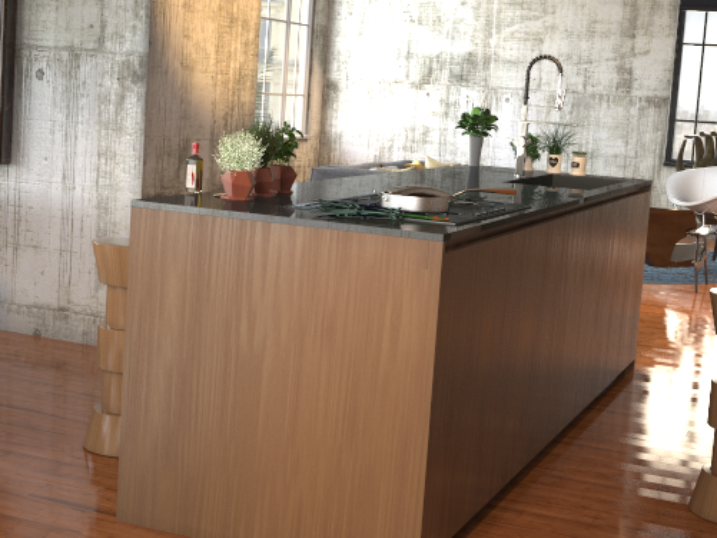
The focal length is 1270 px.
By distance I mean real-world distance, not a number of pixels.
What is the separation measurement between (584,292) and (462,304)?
86.6 inches

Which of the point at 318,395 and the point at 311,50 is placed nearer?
the point at 318,395

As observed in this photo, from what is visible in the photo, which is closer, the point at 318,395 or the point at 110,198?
the point at 318,395

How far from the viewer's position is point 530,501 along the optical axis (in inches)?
220

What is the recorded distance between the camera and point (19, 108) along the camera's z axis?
318 inches

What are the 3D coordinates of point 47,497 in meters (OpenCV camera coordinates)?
(-1.27, 0.93, 5.16)

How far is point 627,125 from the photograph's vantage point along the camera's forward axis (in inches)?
696

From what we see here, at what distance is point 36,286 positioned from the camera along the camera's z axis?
817 cm

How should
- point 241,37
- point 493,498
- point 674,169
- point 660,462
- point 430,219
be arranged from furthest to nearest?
point 674,169 → point 241,37 → point 660,462 → point 493,498 → point 430,219

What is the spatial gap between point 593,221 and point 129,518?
301cm

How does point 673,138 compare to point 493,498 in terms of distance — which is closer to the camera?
point 493,498

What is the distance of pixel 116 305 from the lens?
5.75m

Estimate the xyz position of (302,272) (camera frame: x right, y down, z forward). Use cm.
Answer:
(-20, 1, 454)

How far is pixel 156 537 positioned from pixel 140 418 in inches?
17.7

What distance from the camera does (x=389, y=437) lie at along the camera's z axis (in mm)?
4483

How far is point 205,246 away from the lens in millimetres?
4684

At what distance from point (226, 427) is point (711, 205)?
1209 cm

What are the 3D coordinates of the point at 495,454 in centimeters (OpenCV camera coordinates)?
(57, 77, 533)

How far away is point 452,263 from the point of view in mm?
4468

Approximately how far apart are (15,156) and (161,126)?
102 centimetres

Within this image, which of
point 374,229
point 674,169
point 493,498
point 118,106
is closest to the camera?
point 374,229

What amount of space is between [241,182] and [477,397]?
49.5 inches

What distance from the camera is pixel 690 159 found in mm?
17529
